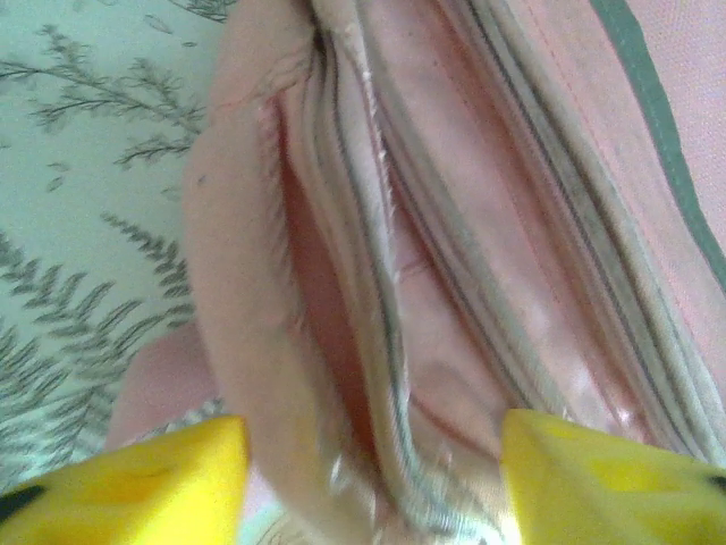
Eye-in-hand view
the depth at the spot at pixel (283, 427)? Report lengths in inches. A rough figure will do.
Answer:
about 4 inches
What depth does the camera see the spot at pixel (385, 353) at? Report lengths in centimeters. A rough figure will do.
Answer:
about 10 centimeters
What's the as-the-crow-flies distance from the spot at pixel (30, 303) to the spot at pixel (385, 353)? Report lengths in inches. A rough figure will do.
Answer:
about 4 inches
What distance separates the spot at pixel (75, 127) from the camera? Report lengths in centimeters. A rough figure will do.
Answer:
about 14 centimeters
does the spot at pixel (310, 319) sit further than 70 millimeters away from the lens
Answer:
yes
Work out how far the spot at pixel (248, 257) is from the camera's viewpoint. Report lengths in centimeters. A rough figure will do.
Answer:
about 11 centimeters
